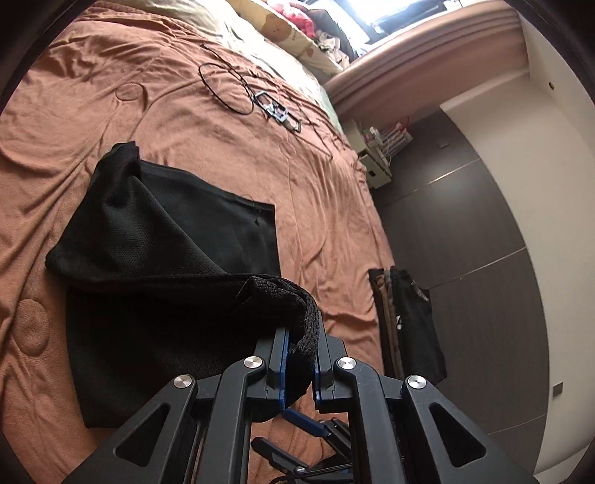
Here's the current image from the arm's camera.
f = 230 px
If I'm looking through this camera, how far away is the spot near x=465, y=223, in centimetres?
The spot near x=465, y=223 sits about 111.5 cm away.
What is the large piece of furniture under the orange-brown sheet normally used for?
It is normally used for sleeping or resting on.
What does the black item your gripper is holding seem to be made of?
It seems to be made of fabric.
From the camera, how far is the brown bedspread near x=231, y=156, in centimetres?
Roughly 36.3 cm.
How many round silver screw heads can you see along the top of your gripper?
Four screw heads
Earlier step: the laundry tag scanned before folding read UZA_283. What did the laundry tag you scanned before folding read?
The laundry tag read UZA_283.
